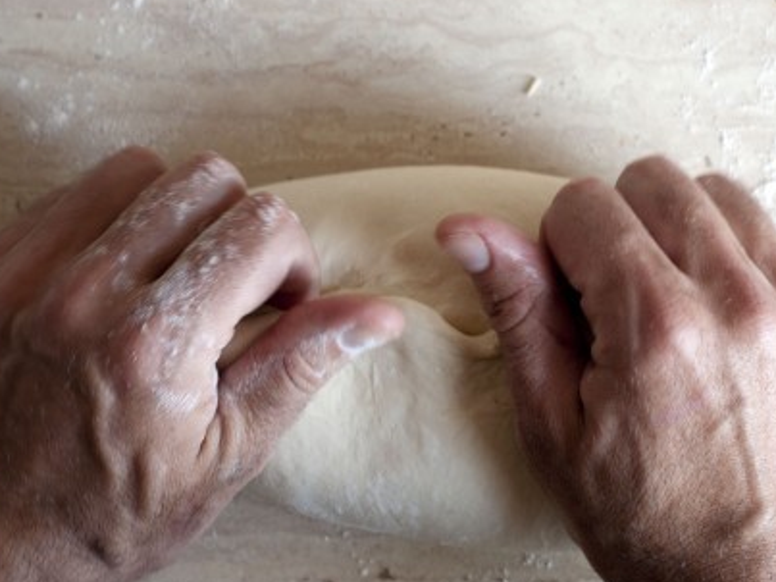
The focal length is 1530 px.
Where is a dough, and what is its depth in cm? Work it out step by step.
Position in the image: (420, 382)
Endpoints: (409, 170), (416, 536)
Size in the image = √((416 − 409)² + (536 − 170)²) = 366 px
Physical size ≈ 11.8 cm
Depth = focal length × physical size / size in the image = 1530 × 11.8 / 366 = 49.3 cm
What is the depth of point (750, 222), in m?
0.494
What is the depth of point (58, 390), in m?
0.444
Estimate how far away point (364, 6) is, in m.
0.582
